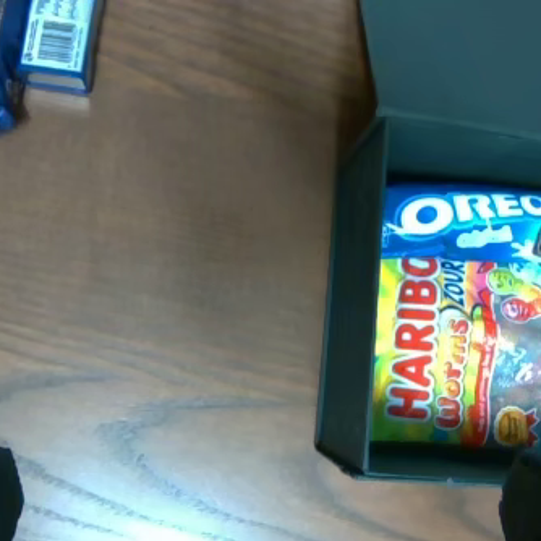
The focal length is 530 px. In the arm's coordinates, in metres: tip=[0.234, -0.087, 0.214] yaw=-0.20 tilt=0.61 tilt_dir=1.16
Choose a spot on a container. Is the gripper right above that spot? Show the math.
Container: at (512, 97)
Where the gripper would land: (198, 399)
Gap right in the image: about 0.166 m
Gap up in the image: about 0.170 m
Image right, in the arm's axes = (cos(yaw), sin(yaw)) = (cos(-0.20), sin(-0.20)) = (0.980, -0.199)
Image up, in the arm's axes = (-sin(yaw), cos(yaw)) = (0.199, 0.980)
Move = gap right * image right + gap up * image up = 0.166 * (0.980, -0.199) + 0.170 * (0.199, 0.980) = (0.197, 0.134) m
Goal = tip + move = (0.234, -0.087) + (0.197, 0.134) = (0.431, 0.047) m
Length of the move = sqrt(0.197^2 + 0.134^2) = 0.238 m
Lined up (within 0.02 m)? 0.238 >= 0.02, so no
